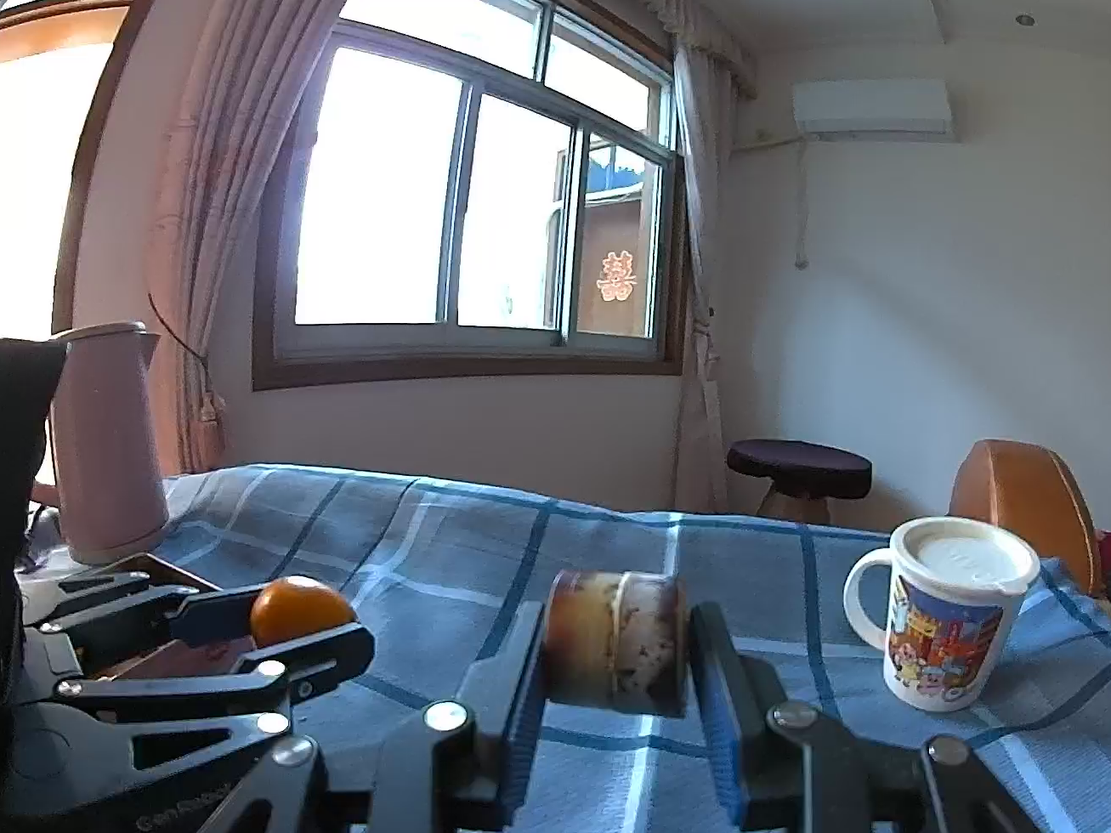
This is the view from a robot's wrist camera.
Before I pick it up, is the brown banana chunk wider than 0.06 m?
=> No.
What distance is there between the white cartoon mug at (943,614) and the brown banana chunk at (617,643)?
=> 0.224 m.
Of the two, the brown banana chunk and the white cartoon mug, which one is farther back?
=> The white cartoon mug.
